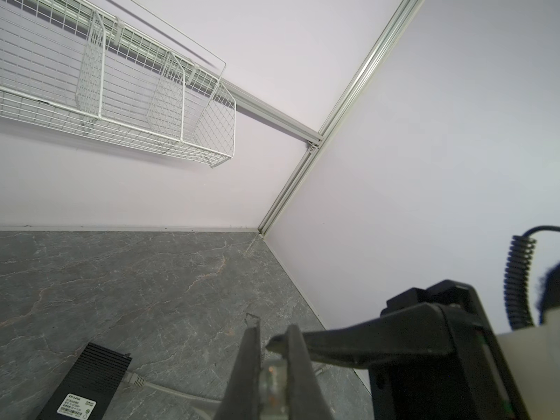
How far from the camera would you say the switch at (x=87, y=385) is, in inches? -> 12.1 in
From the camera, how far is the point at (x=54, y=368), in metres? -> 0.318 m
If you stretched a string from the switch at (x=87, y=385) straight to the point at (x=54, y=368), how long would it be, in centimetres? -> 6.0 cm
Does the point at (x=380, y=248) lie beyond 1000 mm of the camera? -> no
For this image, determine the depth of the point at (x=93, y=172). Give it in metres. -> 0.470 m
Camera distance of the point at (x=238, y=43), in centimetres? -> 47.9 cm
